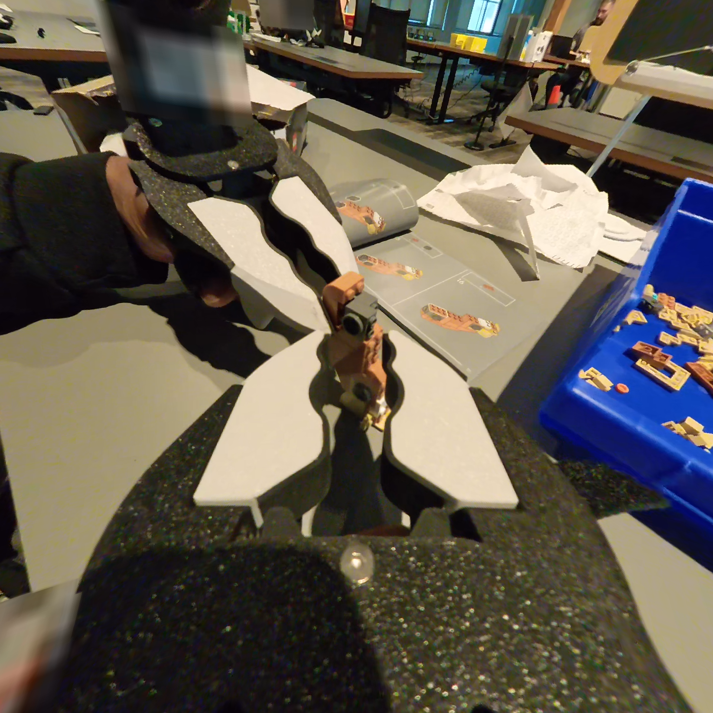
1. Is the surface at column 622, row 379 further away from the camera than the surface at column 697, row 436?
Yes.
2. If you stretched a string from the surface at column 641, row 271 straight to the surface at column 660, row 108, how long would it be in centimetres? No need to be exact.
279 centimetres.
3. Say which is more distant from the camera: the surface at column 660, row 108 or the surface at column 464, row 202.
The surface at column 660, row 108.
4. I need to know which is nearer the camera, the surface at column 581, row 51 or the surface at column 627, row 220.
The surface at column 627, row 220.
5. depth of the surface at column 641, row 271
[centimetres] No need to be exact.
16 centimetres.
